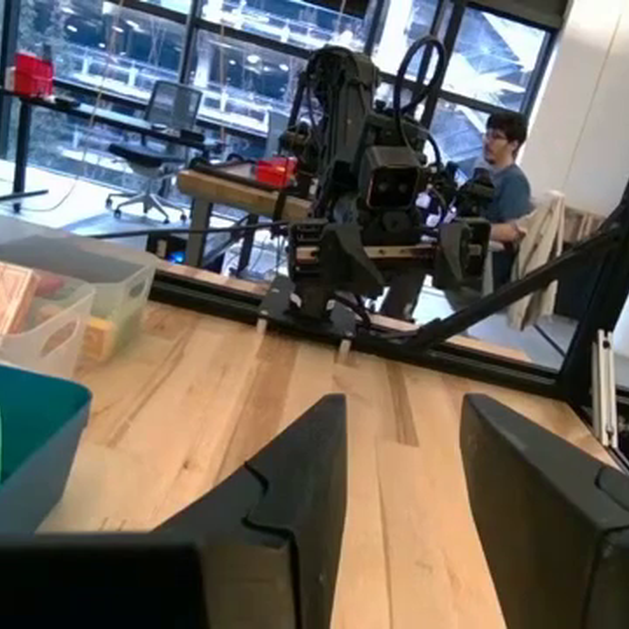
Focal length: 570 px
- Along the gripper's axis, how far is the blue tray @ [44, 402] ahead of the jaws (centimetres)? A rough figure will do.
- About 21 centimetres.
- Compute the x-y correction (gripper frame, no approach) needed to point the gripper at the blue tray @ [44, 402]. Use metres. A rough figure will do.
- Left 0.20 metres and down 0.11 metres.
